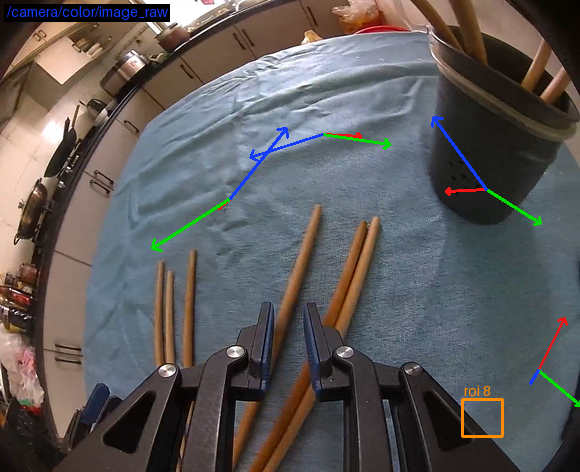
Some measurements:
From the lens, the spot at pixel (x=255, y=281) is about 5.8 in away.
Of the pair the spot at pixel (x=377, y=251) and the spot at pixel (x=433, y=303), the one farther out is the spot at pixel (x=377, y=251).
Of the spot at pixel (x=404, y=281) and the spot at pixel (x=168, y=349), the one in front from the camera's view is the spot at pixel (x=404, y=281).
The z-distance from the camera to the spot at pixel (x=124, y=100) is 32.3 in.
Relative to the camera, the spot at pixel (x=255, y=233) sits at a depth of 6.3 in.
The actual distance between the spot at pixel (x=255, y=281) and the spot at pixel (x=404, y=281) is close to 3.7 in.
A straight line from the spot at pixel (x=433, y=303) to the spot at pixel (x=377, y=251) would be 1.8 in long.
